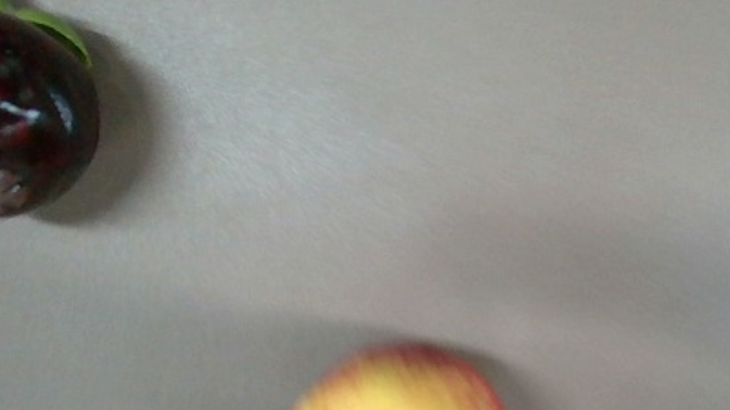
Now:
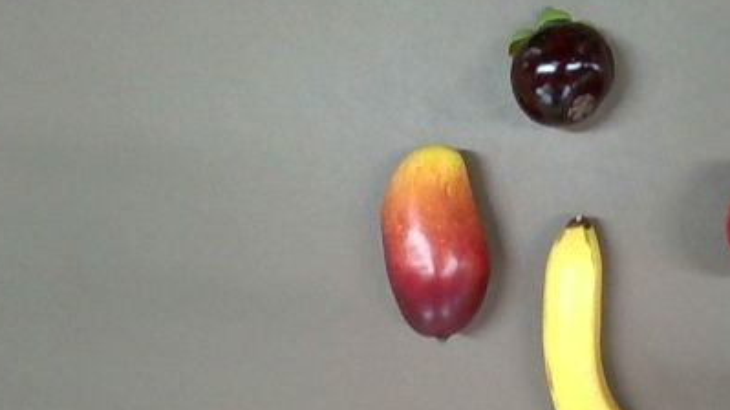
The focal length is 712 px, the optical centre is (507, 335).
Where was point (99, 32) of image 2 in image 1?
out of view
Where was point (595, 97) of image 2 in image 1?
[26, 178]
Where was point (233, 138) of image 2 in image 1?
out of view
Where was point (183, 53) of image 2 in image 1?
out of view
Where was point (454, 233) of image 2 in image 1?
out of view
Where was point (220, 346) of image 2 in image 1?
out of view
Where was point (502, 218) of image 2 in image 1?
out of view
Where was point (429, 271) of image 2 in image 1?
out of view
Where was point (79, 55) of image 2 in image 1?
out of view
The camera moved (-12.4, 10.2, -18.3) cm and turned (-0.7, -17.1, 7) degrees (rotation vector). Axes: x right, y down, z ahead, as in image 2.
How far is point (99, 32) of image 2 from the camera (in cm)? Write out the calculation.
Match in image 1: out of view, so can't triangulate
Depth ≈ 51.5 cm
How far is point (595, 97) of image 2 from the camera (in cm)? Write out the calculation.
Match in image 1: (26, 178)
Lens distortion: small
Without the rotation = (26, 178) rotated by (0.7, 17.1, -7) degrees = (276, 231)
Shift in x = 276 - 595 = -319 px
Pixels from centre = 276 - 507 = -231 px
Depth = (focal length · move right - pixels from centre · move ahead) / shift = (712 · (-12.4) - (-231) · (-18.3)) / (-319) = (-8828.8 - 4227.3) / (-319) = -13056.1 / (-319) = 40.9 cm
